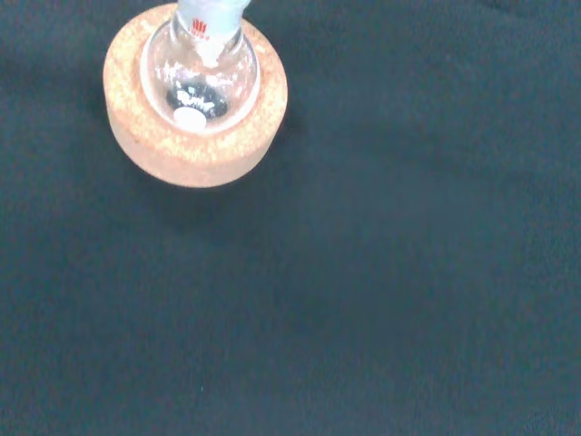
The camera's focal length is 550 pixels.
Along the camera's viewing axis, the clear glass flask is 21.9 cm out.
